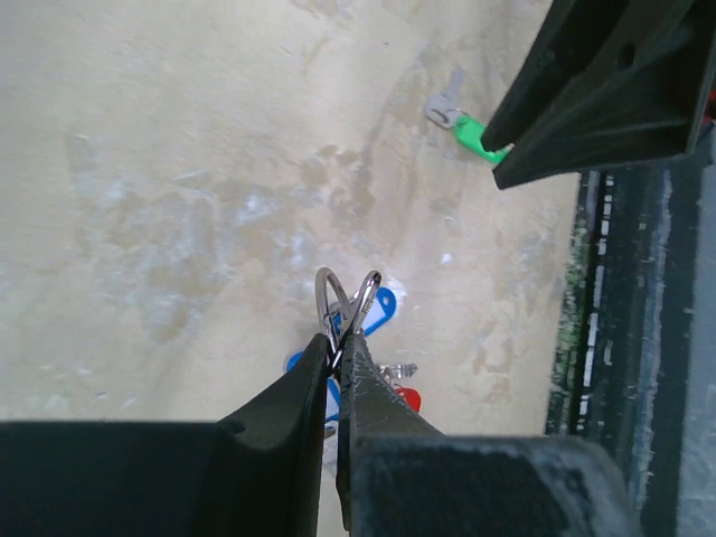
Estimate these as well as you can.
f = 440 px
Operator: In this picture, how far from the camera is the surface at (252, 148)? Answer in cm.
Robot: Looks like 25.8 centimeters.
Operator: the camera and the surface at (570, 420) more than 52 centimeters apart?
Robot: no
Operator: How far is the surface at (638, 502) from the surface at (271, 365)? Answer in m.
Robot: Estimated: 0.304 meters.
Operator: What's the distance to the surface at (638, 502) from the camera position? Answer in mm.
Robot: 331 millimeters.
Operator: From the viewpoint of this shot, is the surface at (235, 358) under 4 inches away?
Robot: no
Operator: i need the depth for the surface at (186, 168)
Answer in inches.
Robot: The depth is 9.5 inches.
